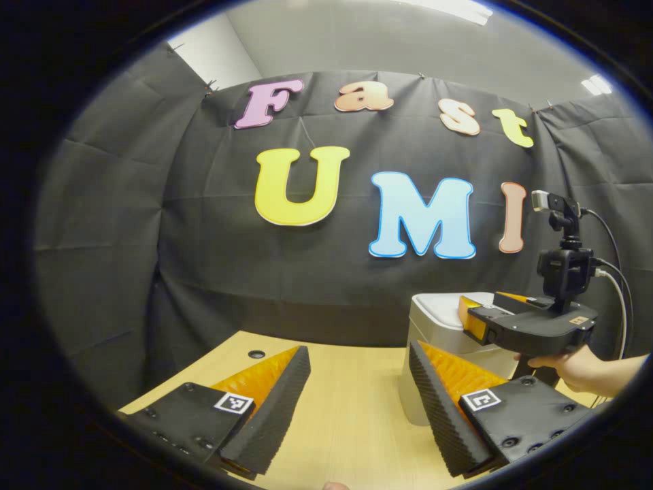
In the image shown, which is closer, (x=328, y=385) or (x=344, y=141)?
(x=328, y=385)

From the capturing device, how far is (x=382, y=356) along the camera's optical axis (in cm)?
62.0

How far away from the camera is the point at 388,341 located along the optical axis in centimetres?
68.6

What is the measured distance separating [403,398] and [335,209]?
25.73 inches

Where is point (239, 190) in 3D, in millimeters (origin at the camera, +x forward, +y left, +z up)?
(762, 338, 235)

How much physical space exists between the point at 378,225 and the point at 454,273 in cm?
32.6

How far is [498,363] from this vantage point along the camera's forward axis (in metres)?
0.212

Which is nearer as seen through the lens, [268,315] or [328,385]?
[328,385]

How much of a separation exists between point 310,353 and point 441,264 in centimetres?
56.1

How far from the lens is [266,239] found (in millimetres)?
739

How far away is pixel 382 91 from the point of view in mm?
708

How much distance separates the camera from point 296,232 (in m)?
0.723

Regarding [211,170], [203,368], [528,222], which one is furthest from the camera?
[211,170]

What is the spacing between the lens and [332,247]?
708mm

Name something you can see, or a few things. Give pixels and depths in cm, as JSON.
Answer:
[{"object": "bin", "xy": [428, 326], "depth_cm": 28.3}]

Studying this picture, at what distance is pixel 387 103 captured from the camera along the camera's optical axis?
70.9 centimetres

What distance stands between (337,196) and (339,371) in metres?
0.625

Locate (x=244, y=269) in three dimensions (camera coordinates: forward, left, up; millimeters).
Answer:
(754, 302, -100)
